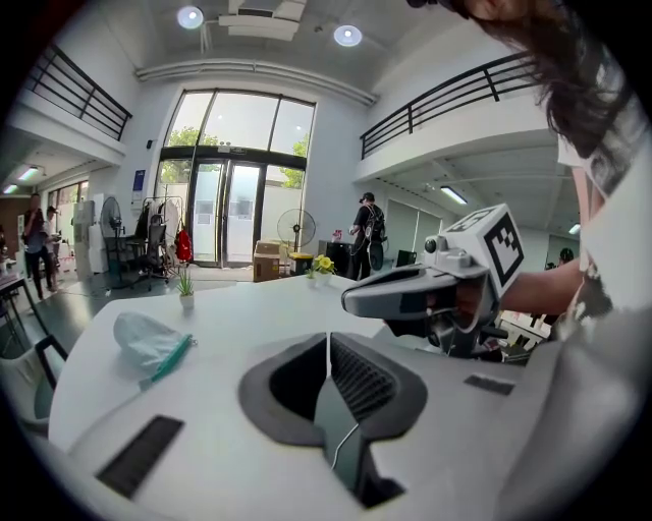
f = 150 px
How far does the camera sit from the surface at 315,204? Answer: about 126.6 inches
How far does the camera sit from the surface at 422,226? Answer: about 179.3 inches
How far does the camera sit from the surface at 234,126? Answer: about 96.1 inches
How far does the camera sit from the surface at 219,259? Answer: about 116.4 inches
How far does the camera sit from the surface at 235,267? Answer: about 122.7 inches
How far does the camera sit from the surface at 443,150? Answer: about 58.3 inches
